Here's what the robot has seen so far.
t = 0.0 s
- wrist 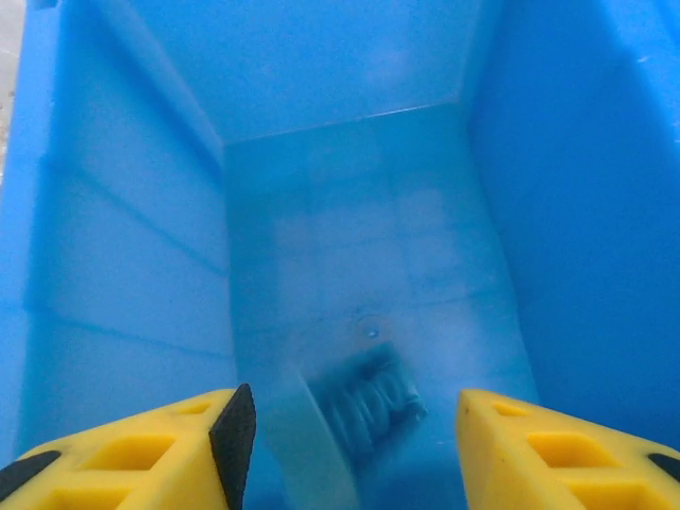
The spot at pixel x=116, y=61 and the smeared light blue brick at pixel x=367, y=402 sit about 0.153 m from each other.
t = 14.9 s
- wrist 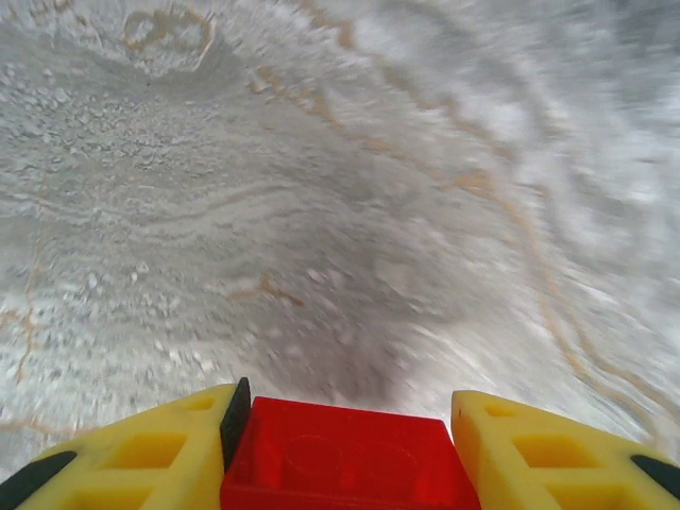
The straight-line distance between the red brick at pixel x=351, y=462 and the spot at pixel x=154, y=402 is 0.067 m.
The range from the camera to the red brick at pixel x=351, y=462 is 0.080 m.
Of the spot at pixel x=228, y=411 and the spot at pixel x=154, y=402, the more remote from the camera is the spot at pixel x=154, y=402.
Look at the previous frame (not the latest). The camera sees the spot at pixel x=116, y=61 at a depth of 0.131 m.
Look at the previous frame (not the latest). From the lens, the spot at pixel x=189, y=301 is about 0.151 m away.
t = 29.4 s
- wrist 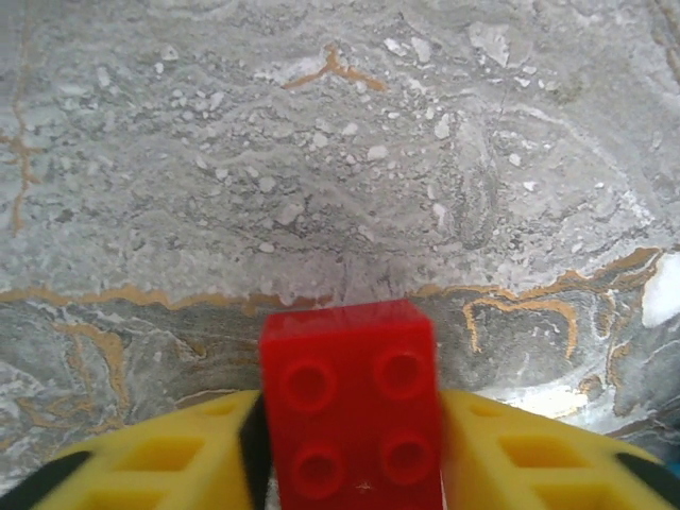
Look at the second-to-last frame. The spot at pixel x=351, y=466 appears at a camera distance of 0.080 m.
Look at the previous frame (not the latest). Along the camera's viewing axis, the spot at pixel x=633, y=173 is 0.116 m out.
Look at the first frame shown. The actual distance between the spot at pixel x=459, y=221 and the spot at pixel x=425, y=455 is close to 0.101 m.
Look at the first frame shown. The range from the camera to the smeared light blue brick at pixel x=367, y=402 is 0.172 m.
